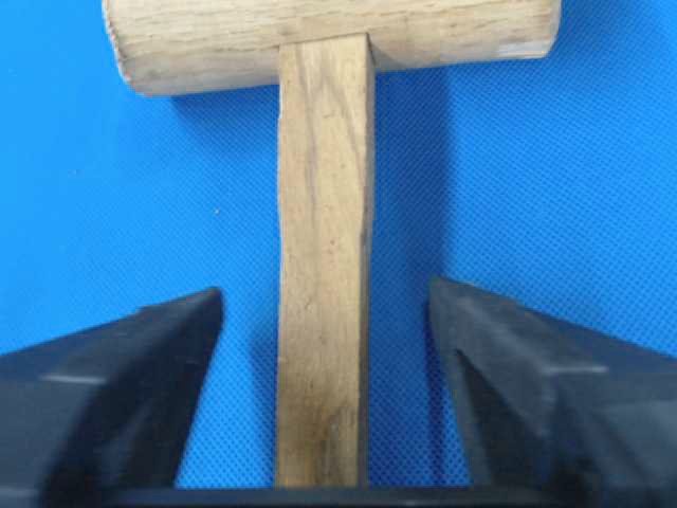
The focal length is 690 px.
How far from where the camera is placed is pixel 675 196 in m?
0.14

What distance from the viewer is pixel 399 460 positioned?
135 mm
